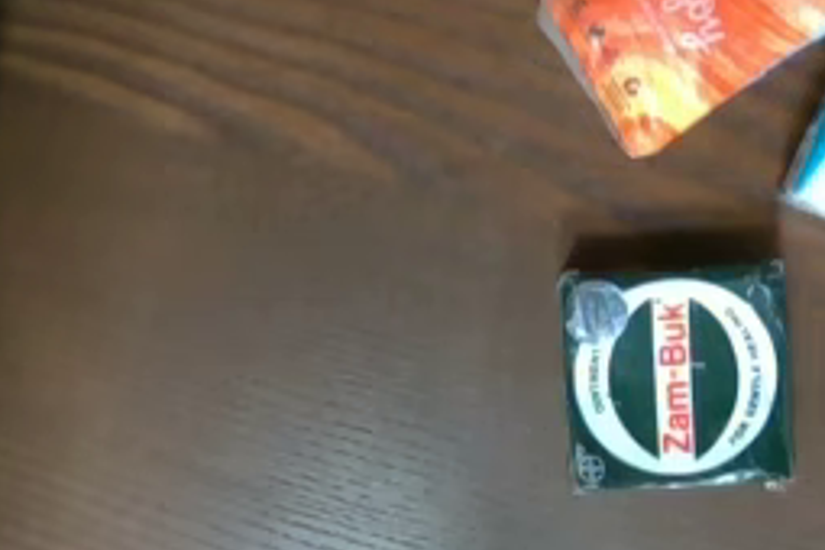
- Which way must the camera pan, right or left, for the green Zam-Buk tin near (677, 338) to leave the frame without ever passing the middle?
- Left
- If the photo were mistakenly rotated 180 degrees and then flipped top-to-bottom, which side of centre would the green Zam-Buk tin near (677, 338) be on, left or right?
- Left
